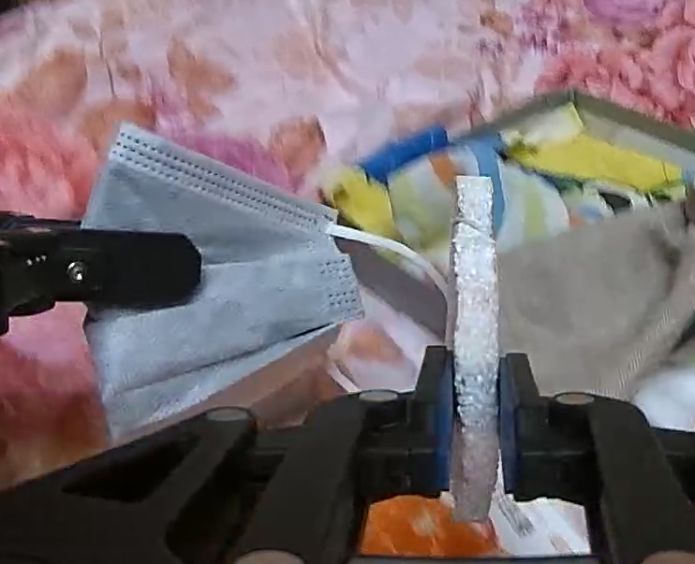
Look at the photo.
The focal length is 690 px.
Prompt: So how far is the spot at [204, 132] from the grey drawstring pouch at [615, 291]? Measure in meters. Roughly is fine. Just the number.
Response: 0.30

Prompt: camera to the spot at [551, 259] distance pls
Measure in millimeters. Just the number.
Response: 285

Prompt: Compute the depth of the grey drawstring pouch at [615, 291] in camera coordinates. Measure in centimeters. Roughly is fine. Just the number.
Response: 27

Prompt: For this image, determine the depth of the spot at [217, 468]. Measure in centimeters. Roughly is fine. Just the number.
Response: 8

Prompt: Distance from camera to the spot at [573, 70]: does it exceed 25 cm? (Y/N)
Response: Y.

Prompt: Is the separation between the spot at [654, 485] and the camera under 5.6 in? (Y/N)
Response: Y.

